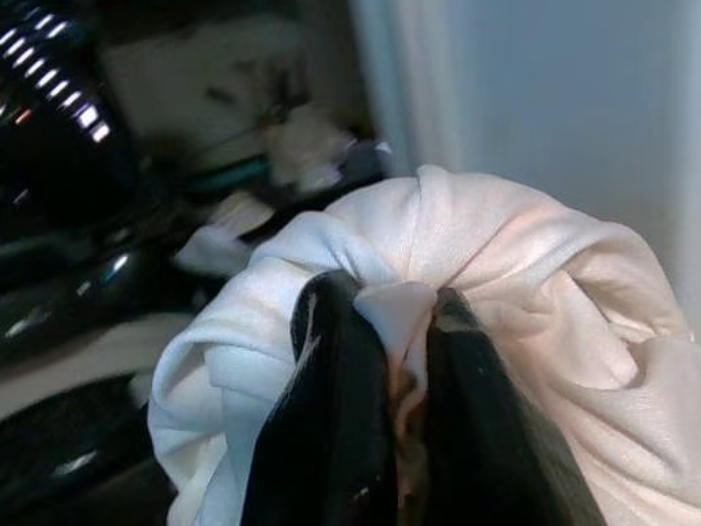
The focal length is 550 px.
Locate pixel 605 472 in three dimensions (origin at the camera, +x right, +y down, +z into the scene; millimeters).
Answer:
(42, 35, 90)

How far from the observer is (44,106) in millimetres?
609

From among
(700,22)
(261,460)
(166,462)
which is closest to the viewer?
(261,460)

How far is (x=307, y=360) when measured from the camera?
69 millimetres

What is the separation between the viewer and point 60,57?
602 millimetres

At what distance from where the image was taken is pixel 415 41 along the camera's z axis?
29.6 centimetres

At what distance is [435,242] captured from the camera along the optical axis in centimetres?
10.2

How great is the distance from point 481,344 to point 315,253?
0.046 m

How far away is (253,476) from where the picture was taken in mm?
62

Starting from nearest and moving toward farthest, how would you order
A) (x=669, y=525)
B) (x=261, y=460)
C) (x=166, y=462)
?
(x=261, y=460), (x=669, y=525), (x=166, y=462)

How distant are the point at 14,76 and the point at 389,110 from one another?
474 millimetres

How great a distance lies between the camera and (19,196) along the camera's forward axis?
0.634 metres

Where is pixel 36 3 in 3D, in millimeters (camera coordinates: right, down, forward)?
(-334, -275, 574)

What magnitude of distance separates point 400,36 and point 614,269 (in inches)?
8.80

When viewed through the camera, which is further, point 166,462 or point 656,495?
point 166,462

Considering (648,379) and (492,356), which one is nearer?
(492,356)

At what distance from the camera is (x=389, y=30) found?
0.308 meters

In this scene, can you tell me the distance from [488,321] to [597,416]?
0.081 feet

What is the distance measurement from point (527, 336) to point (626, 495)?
30 millimetres

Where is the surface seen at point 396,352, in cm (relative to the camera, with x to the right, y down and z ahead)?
(0.6, 1.2, 7.2)

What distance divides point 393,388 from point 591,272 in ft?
0.211

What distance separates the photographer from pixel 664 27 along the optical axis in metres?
0.189

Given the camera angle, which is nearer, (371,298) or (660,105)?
(371,298)
